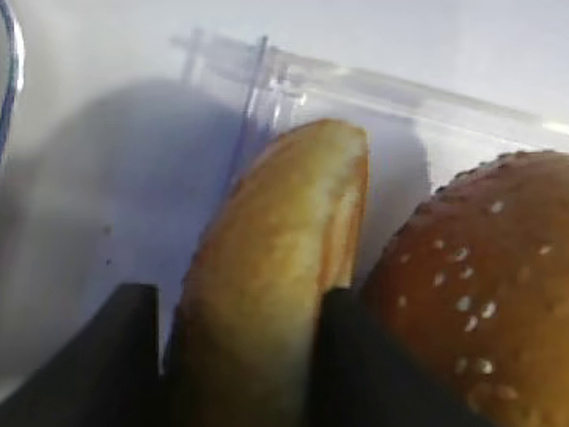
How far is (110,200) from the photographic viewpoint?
19.3 centimetres

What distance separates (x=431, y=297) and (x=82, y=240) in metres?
0.099

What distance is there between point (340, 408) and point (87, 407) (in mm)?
34

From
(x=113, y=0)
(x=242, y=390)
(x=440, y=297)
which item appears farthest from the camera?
(x=113, y=0)

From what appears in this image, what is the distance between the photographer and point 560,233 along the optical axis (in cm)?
12.1

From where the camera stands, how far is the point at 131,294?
114 mm

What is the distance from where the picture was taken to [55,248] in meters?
0.194

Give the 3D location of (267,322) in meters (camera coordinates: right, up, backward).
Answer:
(-0.002, -0.015, -0.104)

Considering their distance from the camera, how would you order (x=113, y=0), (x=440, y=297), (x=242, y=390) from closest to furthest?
(x=242, y=390)
(x=440, y=297)
(x=113, y=0)

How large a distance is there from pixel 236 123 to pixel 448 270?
8.2cm

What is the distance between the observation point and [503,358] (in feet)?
0.382

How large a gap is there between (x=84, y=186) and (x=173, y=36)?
0.144 ft

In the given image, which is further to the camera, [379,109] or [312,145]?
[379,109]

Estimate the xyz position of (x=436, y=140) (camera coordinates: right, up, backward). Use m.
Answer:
(0.039, 0.019, -0.200)

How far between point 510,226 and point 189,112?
9.3cm

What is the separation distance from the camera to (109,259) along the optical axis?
0.195m

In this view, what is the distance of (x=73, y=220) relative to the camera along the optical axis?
0.193m

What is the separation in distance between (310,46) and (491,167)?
0.064 metres

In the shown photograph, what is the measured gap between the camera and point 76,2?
0.608 ft

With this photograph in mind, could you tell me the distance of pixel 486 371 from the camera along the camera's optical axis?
118 mm

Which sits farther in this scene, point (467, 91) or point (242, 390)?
point (467, 91)

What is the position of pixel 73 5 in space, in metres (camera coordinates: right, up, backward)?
(-0.052, 0.052, -0.185)
